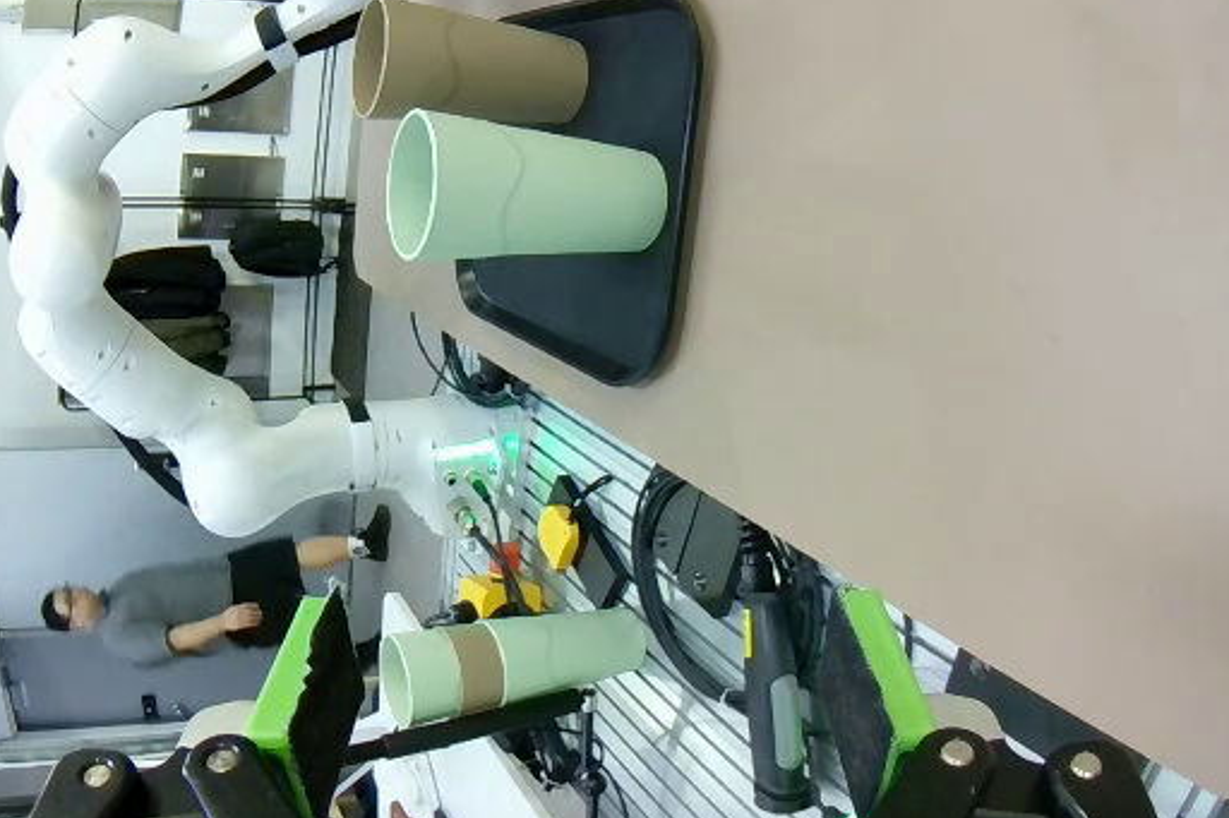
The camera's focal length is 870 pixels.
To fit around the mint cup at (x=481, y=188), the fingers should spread 7 cm.
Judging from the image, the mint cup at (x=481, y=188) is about 17 cm long.
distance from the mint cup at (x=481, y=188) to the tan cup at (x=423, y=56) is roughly 14 cm
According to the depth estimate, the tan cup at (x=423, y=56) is 54 cm from the camera.
